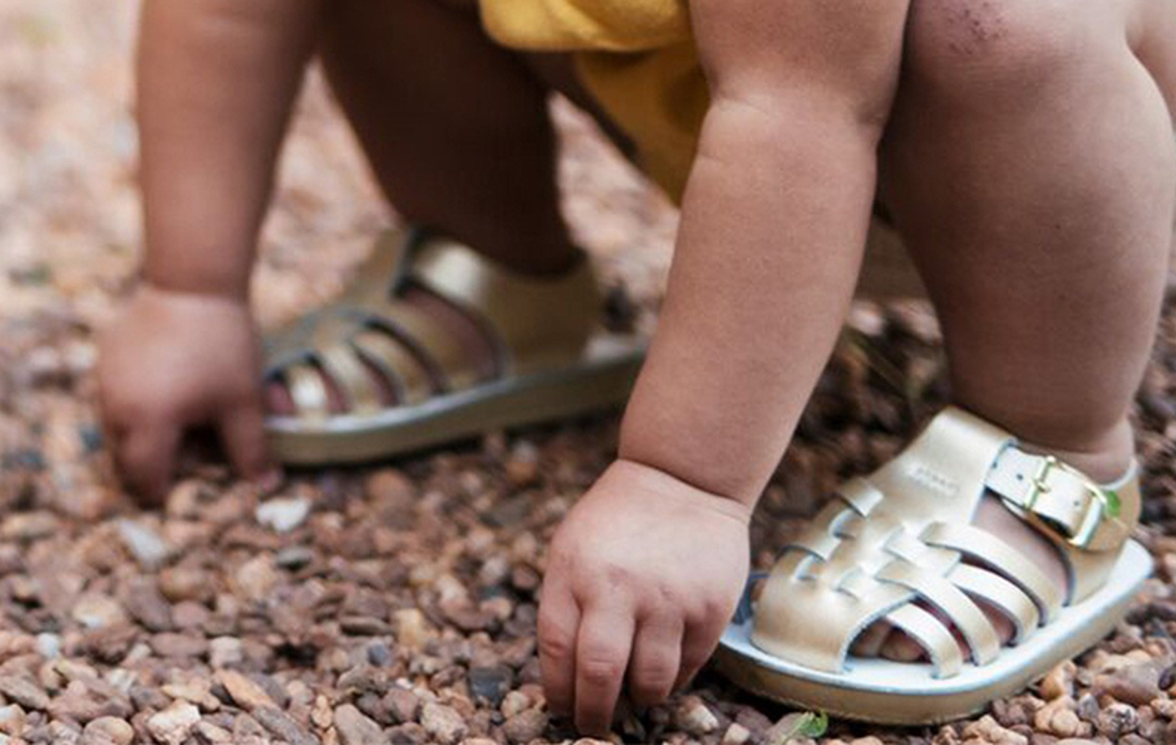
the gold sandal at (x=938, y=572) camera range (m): 0.88
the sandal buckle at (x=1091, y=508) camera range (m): 0.89
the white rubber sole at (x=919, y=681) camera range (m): 0.86
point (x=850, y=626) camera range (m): 0.87
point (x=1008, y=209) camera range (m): 0.85
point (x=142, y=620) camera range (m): 0.95
